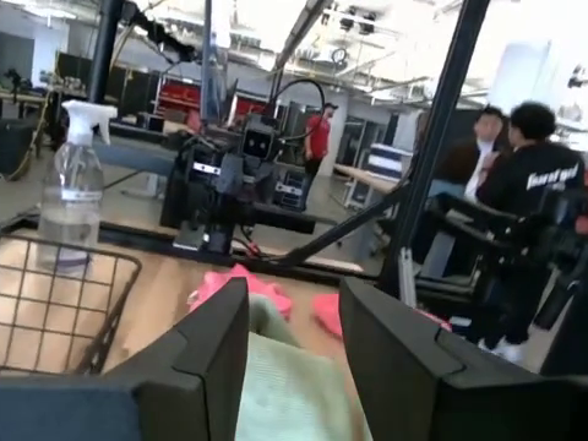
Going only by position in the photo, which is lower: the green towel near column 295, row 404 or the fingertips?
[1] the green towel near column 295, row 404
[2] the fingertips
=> 1
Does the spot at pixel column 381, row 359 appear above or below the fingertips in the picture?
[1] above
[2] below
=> 2
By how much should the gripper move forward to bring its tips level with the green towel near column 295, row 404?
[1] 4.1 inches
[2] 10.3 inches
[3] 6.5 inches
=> 3
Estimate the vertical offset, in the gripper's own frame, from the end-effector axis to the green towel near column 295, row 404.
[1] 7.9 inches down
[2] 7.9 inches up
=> 1
